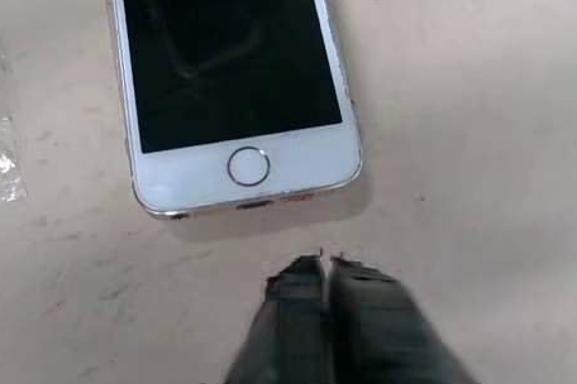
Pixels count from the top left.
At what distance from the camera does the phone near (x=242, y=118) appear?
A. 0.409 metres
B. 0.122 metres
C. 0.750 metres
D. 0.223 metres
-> B.
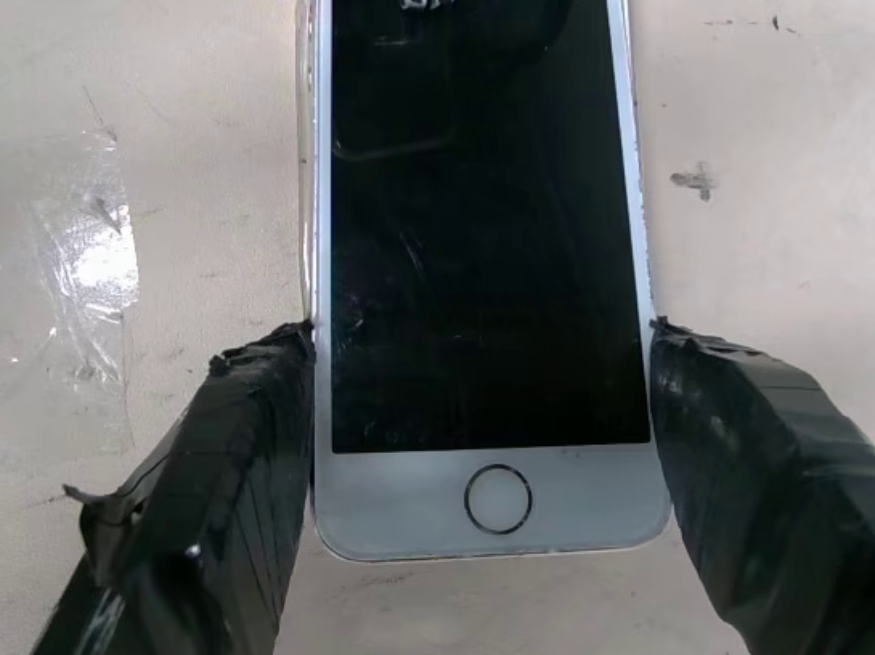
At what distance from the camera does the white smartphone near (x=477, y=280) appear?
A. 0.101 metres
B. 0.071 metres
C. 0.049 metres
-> A.
